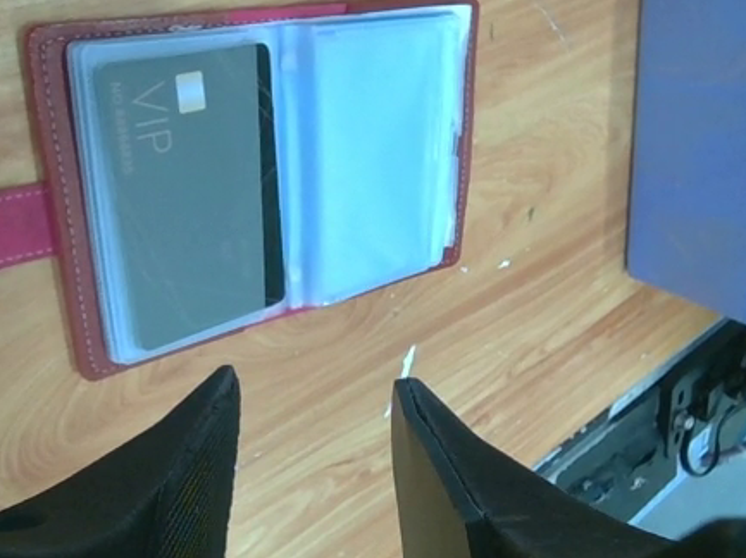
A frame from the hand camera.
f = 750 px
### After exchanging the two side halves of this picture, would the left half contain the part of the card holder at pixel 254,131?
no

### Would cropping away the right half of this picture keep the part of the card holder at pixel 254,131 in view?
yes

